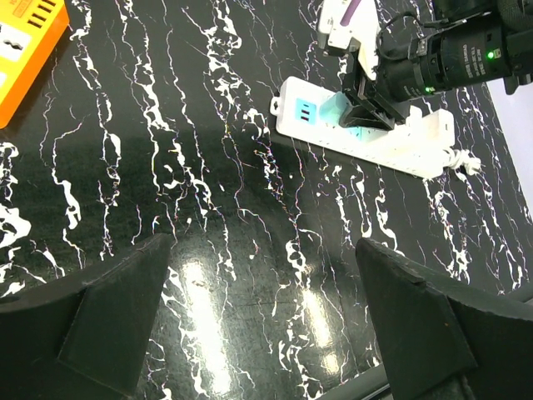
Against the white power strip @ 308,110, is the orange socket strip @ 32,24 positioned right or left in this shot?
left
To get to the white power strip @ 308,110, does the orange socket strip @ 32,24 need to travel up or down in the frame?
down
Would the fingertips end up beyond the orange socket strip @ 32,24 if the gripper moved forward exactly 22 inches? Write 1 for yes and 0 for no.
1
